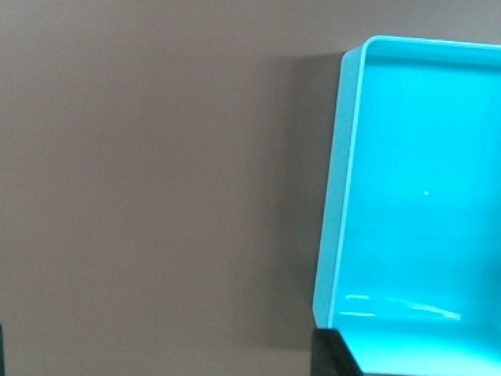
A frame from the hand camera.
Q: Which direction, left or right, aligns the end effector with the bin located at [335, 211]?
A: In this image, the bin located at [335, 211] sits on the gripper's right.
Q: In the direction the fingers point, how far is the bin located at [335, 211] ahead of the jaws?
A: Along the gripper's pointing direction, the bin located at [335, 211] lies ahead of the fingertips by 36.3 centimeters.
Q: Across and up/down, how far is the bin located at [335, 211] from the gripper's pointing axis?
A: To center the bin located at [335, 211] on the tool axis, the gripper moves 15.4 centimeters to the right and 5.0 centimeters down.
